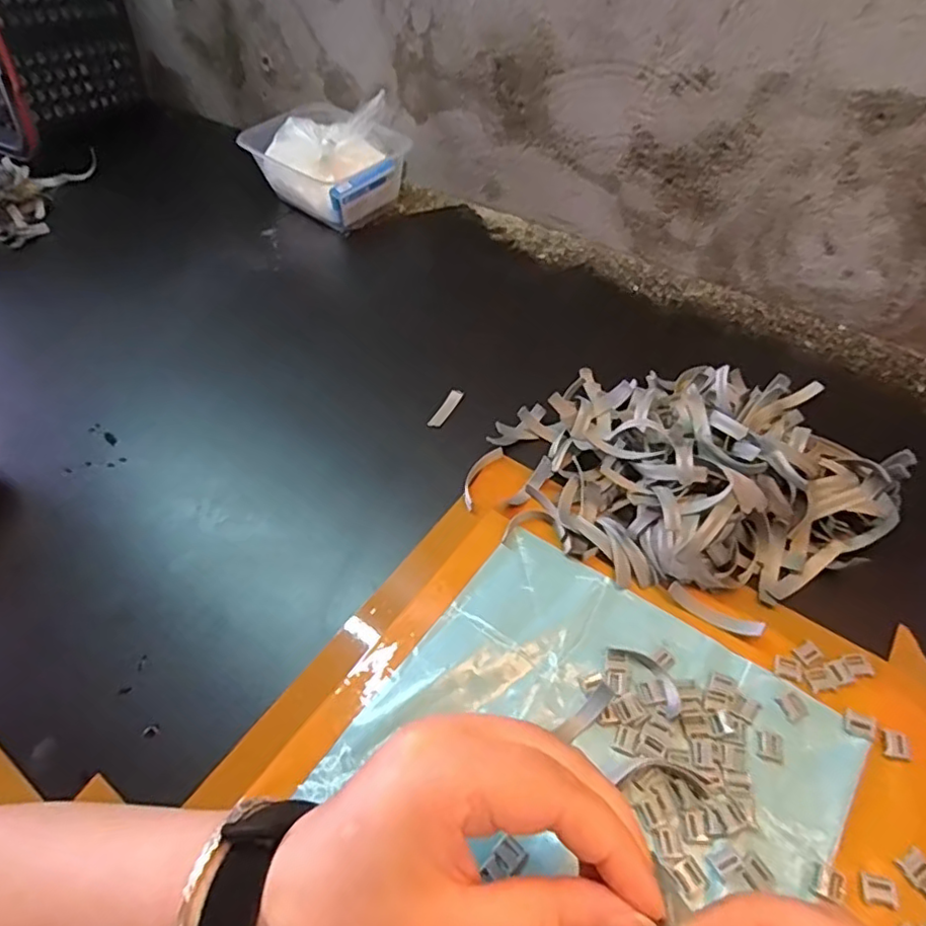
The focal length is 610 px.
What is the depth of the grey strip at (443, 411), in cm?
44.8
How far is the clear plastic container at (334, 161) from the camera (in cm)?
63.6
